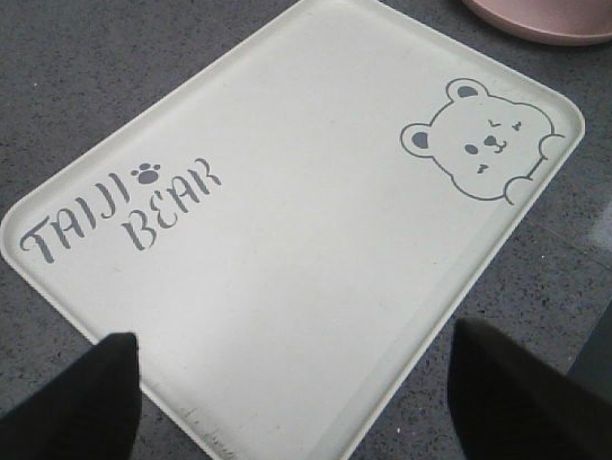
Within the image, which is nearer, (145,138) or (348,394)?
(348,394)

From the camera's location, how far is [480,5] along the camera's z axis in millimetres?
491

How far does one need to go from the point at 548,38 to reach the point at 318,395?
0.363 metres

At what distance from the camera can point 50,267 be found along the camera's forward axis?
1.171 ft

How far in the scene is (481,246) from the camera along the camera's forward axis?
0.383m

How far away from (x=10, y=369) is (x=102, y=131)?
188 millimetres

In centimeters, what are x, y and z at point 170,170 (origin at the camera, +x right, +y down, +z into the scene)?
(-9.9, -4.3, 40.4)

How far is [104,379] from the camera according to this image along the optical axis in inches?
3.81

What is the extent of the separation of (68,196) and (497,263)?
299 mm

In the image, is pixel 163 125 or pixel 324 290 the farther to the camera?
pixel 163 125

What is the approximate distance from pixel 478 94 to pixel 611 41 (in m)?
0.155

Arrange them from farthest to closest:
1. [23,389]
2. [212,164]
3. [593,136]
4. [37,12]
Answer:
[37,12]
[593,136]
[212,164]
[23,389]

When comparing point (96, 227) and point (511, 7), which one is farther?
point (511, 7)

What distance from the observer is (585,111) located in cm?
46.4

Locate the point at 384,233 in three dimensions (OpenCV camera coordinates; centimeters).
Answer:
(5.4, 0.3, 38.5)

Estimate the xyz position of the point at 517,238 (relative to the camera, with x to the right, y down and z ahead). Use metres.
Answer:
(0.147, 0.006, 0.392)

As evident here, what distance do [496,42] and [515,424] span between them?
1.572 ft

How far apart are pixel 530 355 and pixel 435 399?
243 millimetres

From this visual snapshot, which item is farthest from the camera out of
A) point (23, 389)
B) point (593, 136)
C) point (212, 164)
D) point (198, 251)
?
point (593, 136)

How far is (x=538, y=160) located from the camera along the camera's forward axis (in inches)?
16.84

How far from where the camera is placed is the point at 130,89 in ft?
1.485

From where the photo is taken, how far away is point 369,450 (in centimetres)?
31.2

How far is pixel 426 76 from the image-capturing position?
472 millimetres
